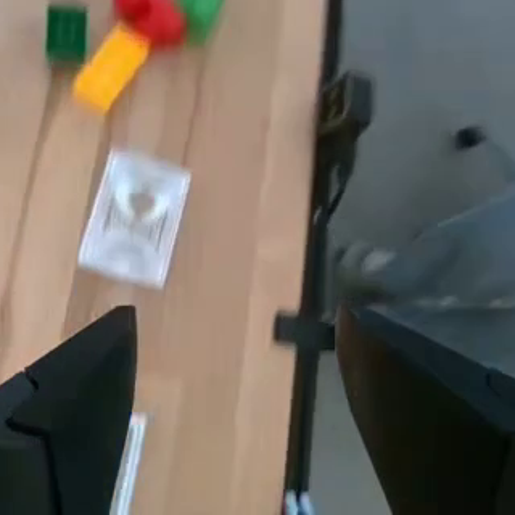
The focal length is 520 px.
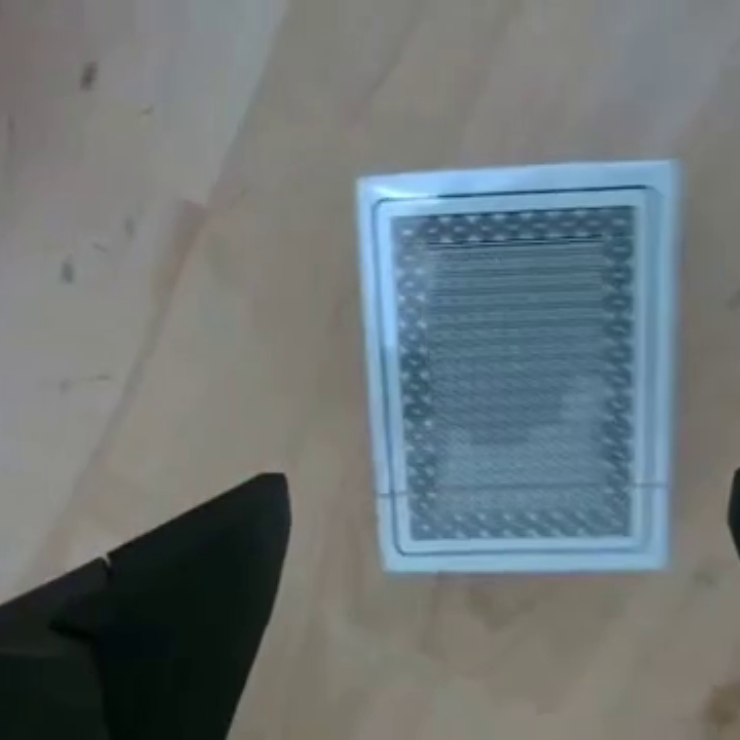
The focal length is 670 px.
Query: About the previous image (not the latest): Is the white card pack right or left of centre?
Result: Left.
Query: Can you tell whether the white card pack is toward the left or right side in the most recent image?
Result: Right.
